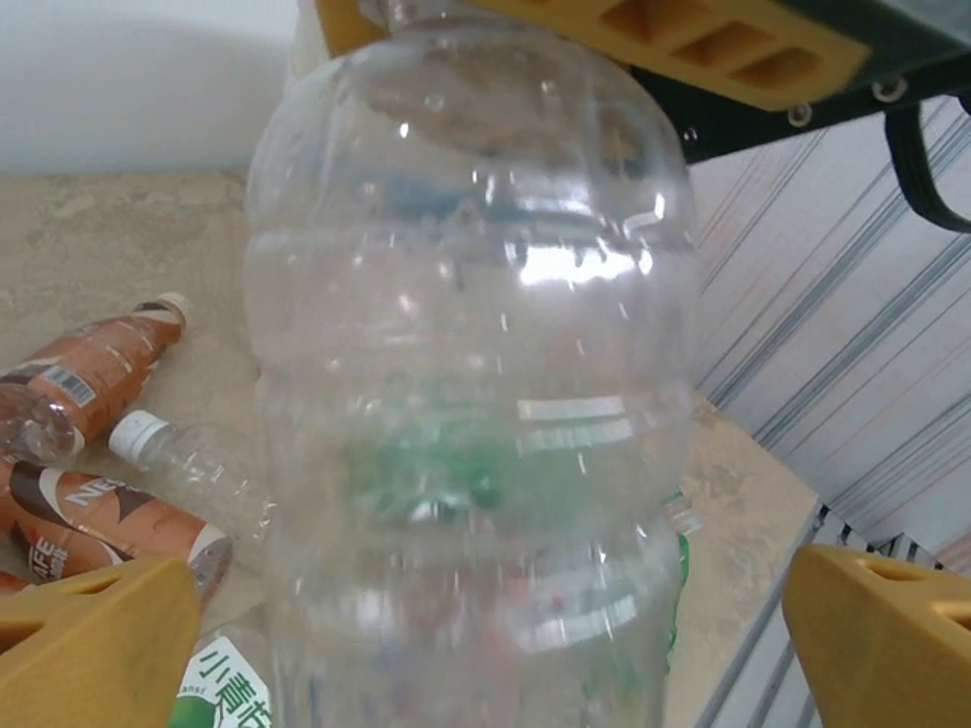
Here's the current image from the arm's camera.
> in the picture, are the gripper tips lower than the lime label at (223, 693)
No.
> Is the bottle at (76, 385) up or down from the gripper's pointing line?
Move down.
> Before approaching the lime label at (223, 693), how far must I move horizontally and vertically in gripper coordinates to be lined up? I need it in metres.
It's 0.120 metres left and 0.185 metres down.
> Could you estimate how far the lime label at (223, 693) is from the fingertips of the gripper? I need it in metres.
Something like 0.244 metres.
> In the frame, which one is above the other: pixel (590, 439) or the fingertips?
Pixel (590, 439) appears above the fingertips in the frame.
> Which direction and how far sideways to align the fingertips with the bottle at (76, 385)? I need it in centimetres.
Roughly 23.3 centimetres left for the bottle at (76, 385).
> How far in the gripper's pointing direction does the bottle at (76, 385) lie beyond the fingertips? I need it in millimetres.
Looks like 224 millimetres.
